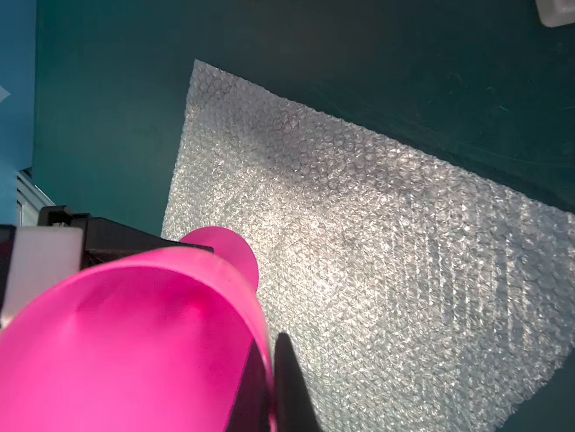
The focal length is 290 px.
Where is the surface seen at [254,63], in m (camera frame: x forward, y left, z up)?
(0.295, 0.035, 0.150)

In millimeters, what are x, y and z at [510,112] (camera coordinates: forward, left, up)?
(219, -159, 70)

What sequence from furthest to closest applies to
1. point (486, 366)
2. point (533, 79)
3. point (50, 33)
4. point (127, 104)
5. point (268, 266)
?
point (50, 33)
point (127, 104)
point (268, 266)
point (486, 366)
point (533, 79)

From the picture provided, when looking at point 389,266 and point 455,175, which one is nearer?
point 455,175

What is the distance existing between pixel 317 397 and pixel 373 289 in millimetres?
143

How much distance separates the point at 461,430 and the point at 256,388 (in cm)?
29.1

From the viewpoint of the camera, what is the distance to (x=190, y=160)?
35.4cm

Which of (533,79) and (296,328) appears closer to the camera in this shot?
(533,79)

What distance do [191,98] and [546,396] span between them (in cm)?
41.4

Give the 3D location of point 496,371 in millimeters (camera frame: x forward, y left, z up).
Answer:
(258, -166, -115)

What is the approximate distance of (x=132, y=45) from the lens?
366 millimetres

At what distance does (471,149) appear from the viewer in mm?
234

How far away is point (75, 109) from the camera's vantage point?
1.495 ft

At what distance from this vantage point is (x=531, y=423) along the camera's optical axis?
0.256 m

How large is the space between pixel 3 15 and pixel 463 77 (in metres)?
0.717

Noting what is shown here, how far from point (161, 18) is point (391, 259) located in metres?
0.369

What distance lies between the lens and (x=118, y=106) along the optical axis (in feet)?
1.317

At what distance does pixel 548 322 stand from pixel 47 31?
2.465 feet

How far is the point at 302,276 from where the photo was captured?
31.6cm

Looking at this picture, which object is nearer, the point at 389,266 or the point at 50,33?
the point at 389,266

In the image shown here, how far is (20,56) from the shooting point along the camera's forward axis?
1.625ft

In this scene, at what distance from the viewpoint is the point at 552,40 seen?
202mm

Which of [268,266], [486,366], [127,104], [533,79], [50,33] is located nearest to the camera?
[533,79]
